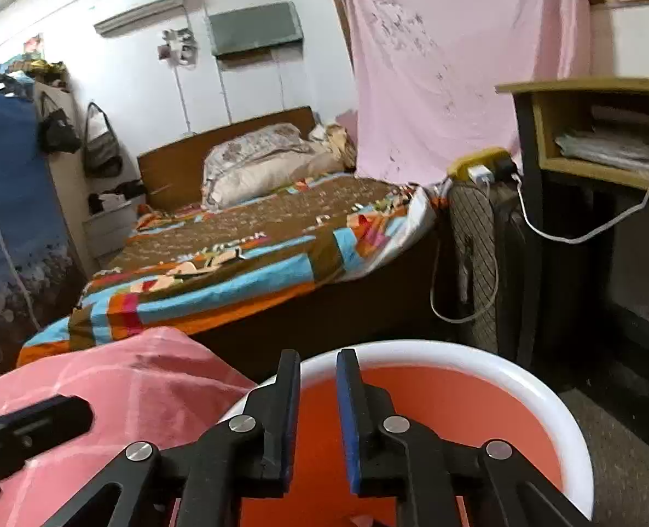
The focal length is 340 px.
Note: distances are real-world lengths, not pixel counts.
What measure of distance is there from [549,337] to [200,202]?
234.6 centimetres

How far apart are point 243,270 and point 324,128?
177.5cm

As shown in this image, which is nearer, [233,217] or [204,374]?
[204,374]

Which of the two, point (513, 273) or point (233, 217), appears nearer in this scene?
point (513, 273)

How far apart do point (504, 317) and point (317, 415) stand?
0.564 m

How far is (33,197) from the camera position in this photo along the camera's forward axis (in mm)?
1246

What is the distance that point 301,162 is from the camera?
2.066 m

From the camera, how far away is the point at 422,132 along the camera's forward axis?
4.356ft

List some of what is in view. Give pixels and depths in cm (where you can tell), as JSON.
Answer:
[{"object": "bed", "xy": [260, 255]}, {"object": "orange white-rimmed bin", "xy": [522, 377], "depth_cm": 22.1}]

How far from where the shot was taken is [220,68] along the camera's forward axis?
7.469 ft

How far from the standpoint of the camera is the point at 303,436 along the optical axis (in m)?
0.278

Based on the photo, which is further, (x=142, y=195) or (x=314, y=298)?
(x=142, y=195)

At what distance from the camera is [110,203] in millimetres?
2000

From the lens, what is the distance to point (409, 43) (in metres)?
1.182

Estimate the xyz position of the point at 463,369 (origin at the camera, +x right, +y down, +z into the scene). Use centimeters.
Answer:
(12.0, 9.0, 26.2)

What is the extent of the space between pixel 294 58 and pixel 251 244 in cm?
217.4

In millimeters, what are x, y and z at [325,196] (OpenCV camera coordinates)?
(7, -303, 1501)

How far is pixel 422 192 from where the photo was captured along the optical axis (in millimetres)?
790
